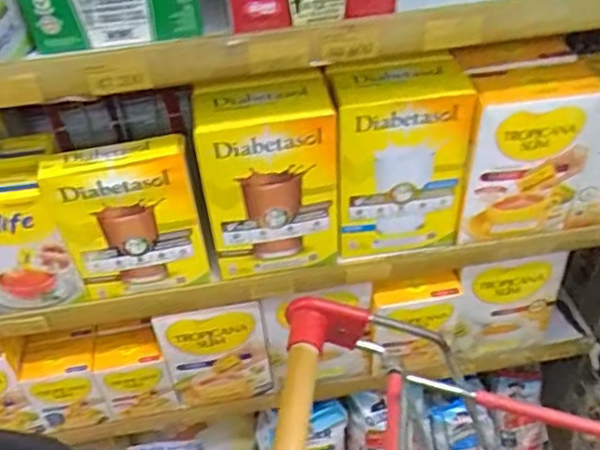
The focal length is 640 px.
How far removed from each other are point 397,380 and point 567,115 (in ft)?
1.032

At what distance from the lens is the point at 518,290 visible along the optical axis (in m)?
0.838

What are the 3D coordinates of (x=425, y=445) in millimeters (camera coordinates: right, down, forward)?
(202, 356, 1025)

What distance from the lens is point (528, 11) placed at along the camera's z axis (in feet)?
1.824

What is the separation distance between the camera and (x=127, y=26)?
53.3 cm

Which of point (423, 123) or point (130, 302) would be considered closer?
point (423, 123)

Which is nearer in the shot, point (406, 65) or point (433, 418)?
point (406, 65)

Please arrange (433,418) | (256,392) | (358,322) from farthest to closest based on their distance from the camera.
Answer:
(433,418), (256,392), (358,322)

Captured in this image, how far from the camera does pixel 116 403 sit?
846mm

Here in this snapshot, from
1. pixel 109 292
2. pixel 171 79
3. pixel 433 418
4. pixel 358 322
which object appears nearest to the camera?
pixel 171 79

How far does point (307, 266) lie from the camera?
73.7cm

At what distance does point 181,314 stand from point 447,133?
36.7 centimetres

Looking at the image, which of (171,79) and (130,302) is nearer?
(171,79)

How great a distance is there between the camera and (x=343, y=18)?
540 millimetres

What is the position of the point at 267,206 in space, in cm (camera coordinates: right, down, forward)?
(-3.5, -2.0, 66.8)

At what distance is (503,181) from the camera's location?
689mm

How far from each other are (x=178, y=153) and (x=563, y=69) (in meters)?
0.411

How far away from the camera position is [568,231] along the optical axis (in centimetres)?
76.6

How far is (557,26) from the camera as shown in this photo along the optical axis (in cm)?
58.2

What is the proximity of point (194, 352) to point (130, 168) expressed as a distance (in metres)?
0.288

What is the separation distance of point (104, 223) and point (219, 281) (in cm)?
15.2

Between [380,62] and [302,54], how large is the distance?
14.1 cm

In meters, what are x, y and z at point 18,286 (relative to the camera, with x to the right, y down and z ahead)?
(-0.302, 0.066, 0.683)
